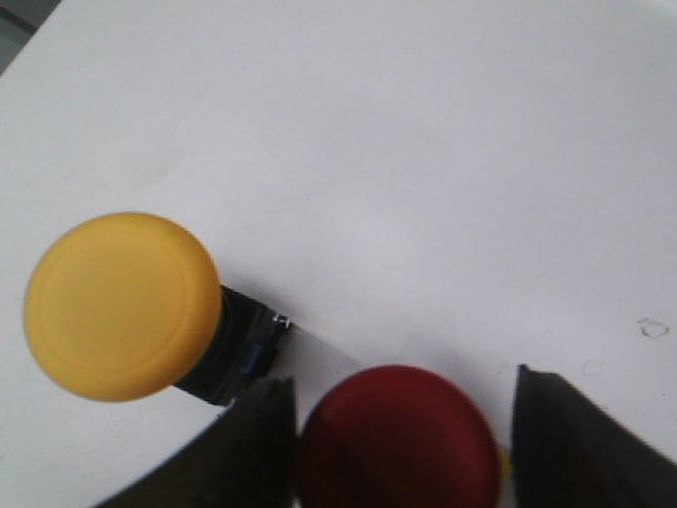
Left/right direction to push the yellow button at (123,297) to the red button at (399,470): right.
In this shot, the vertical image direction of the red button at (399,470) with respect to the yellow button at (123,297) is down.
